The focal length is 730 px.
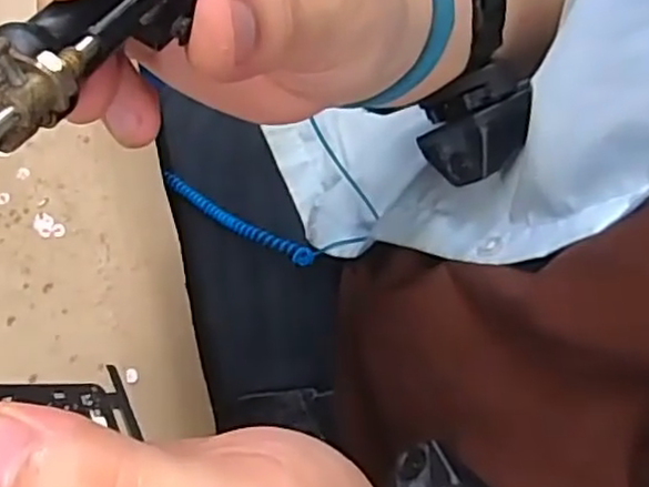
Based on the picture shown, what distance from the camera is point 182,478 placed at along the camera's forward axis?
13.4 cm

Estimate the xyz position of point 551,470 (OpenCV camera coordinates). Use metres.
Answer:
(0.086, 0.089, 0.322)

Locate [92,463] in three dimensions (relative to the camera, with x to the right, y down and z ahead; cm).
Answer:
(-4.2, 4.0, 12.9)

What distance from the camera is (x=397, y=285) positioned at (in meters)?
0.371

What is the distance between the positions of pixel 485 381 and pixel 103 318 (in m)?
0.170

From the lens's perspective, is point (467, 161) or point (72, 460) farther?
point (467, 161)

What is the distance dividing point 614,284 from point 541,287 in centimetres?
3.3

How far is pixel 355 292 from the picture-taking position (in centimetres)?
42.5

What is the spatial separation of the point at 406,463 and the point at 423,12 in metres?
0.168

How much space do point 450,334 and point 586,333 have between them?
79mm

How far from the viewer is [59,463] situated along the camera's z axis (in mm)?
128

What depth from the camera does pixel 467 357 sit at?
0.350 m

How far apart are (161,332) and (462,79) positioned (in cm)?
17.6

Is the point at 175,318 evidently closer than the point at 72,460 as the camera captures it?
No

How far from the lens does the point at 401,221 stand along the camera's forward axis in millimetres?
392

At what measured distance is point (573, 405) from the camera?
1.048ft

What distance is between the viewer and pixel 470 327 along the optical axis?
0.349 meters

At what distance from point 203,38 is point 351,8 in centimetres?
5.7

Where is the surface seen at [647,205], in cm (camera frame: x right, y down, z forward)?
(10.0, -1.3, 26.1)

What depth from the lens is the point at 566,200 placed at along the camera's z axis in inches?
12.50
